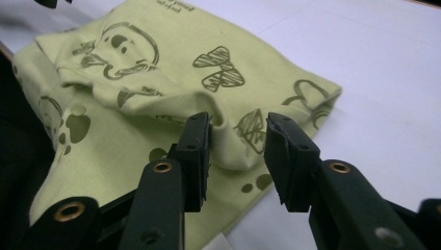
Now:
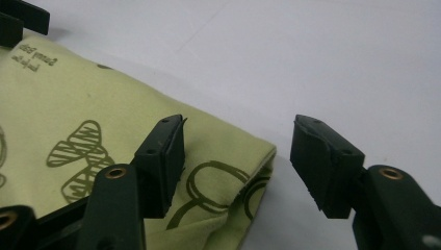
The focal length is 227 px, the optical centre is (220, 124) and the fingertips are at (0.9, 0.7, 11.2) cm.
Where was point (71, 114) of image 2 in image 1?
[208, 40]
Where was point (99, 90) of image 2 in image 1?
[228, 30]
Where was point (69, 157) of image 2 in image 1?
[209, 63]
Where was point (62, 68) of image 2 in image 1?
[199, 14]
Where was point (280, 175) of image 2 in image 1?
[343, 108]
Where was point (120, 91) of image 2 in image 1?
[243, 34]
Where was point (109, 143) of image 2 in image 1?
[235, 61]
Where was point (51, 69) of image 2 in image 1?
[190, 13]
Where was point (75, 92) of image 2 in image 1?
[211, 29]
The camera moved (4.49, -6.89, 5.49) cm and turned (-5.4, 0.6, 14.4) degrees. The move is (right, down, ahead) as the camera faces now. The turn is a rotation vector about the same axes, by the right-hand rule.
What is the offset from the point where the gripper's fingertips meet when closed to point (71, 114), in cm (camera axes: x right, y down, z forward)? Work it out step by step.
Match in image 1: (208, 40)
Lens distortion: small
With the camera's turn undone = (208, 40) rotated by (5.4, -0.6, -14.4) degrees = (181, 21)
Parallax in x = 181 - 71 = 110 px
Pixels from centre = 181 - 220 = -39 px
Depth = (focal length * move right - pixels from centre * move ahead) / parallax = (227 * 4.49 - (-39) * 5.49) / 110 = (1019.23 - (-214.11)) / 110 = 1233.34 / 110 = 11.2 cm
Right of the camera = (x - centre x) * depth / focal length = (71 - 220) * 11.2 / 227 = -7.4 cm
Down from the camera = (y - centre y) * depth / focal length = (114 - 124) * 11.2 / 227 = -0.5 cm
From the fingertips = (right, down, depth) - fingertips = (-7.4, -0.5, 11.2) - (0.9, 0.7, 11.2) = (-8.3, -1.2, 0.0) cm
Between the fingers? no
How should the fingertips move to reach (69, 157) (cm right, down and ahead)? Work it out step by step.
Match in image 1: (209, 63)
Lens distortion: small
With the camera's turn undone = (209, 63) rotated by (5.4, -0.6, -14.4) degrees = (188, 45)
Parallax in x = 188 - 69 = 119 px
Pixels from centre = 188 - 220 = -32 px
Depth = (focal length * move right - pixels from centre * move ahead) / parallax = (227 * 4.49 - (-32) * 5.49) / 119 = (1019.23 - (-175.68)) / 119 = 1194.91 / 119 = 10.0 cm
Right of the camera = (x - centre x) * depth / focal length = (69 - 220) * 10.0 / 227 = -6.7 cm
Down from the camera = (y - centre y) * depth / focal length = (157 - 124) * 10.0 / 227 = 1.5 cm
From the fingertips = (right, down, depth) - fingertips = (-6.7, 1.5, 10.0) - (0.9, 0.7, 11.2) = (-7.6, 0.8, -1.2) cm
Between the fingers? no
